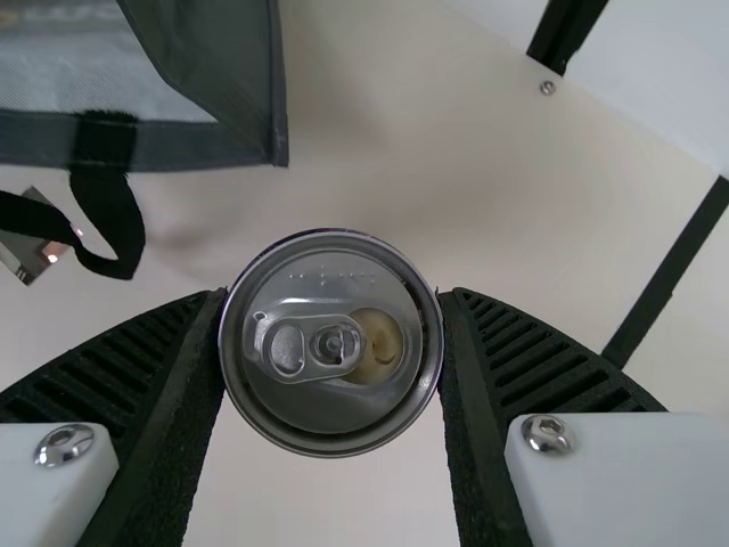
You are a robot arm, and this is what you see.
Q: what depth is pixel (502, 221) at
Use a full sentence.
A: The distance from the camera to pixel (502, 221) is 36.5 cm.
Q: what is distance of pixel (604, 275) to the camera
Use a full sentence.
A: Along the camera's viewing axis, pixel (604, 275) is 35.2 cm out.
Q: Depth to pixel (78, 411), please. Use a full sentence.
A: The photo places pixel (78, 411) at a depth of 7.5 cm.
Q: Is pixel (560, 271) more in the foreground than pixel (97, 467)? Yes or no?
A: no
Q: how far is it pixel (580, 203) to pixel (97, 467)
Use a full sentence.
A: Measured point to point, pixel (580, 203) and pixel (97, 467) are 38.4 cm apart.
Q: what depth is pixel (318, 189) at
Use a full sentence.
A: Relative to the camera, pixel (318, 189) sits at a depth of 37.4 cm.
